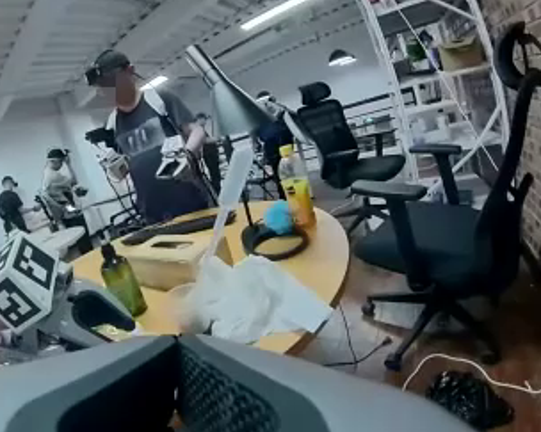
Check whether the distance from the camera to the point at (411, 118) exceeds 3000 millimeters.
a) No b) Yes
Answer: a) No
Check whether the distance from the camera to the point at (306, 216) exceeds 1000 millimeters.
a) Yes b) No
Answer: b) No
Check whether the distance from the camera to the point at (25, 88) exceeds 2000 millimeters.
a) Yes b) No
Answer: a) Yes
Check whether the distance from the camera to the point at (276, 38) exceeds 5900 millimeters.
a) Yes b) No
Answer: b) No
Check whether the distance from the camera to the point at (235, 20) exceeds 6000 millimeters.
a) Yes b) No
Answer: b) No
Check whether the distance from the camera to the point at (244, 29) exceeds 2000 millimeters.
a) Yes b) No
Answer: a) Yes
